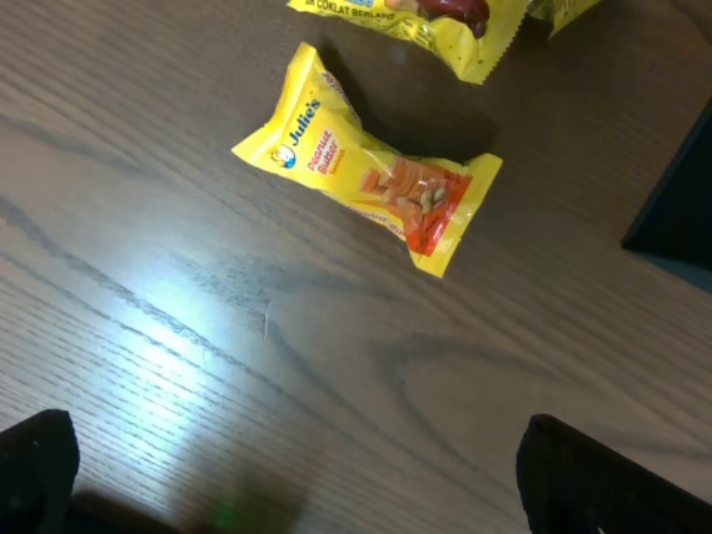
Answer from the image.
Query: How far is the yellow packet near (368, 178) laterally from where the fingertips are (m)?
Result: Right by 0.035 m.
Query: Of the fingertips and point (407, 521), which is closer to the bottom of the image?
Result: Point (407, 521).
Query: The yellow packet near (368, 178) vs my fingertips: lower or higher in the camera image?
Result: Higher.
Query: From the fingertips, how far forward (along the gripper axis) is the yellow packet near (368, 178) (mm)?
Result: 148 mm.
